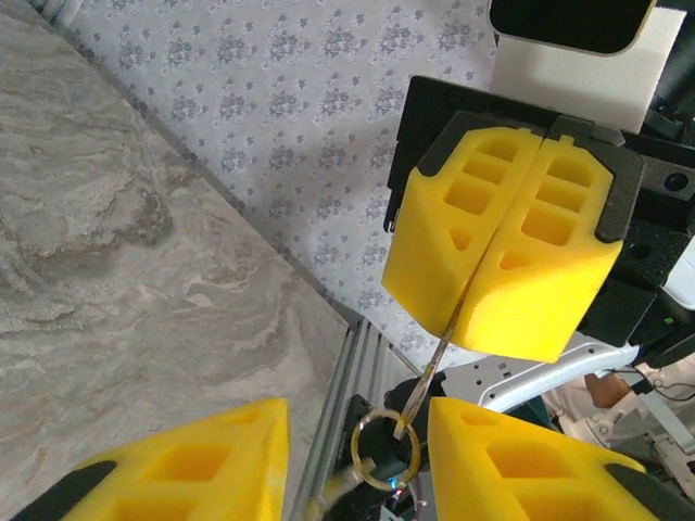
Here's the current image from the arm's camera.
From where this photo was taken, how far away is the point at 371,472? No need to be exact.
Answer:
approx. 0.48 m
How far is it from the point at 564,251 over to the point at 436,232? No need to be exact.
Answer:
approx. 0.03 m
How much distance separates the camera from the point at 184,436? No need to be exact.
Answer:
approx. 0.07 m
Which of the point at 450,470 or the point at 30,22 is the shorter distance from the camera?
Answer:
the point at 450,470
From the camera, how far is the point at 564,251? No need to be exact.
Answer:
approx. 0.09 m
